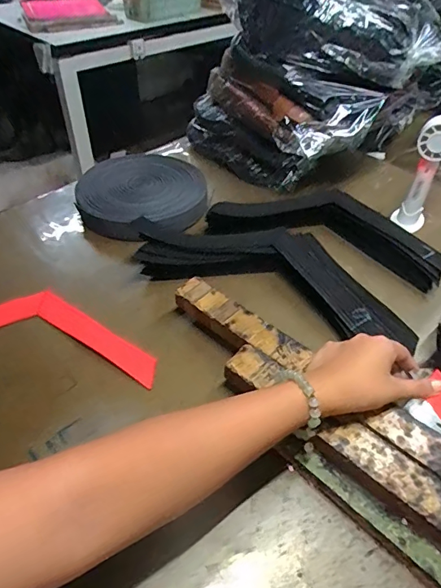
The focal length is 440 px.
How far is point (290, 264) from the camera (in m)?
0.532
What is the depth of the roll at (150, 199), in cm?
67.6
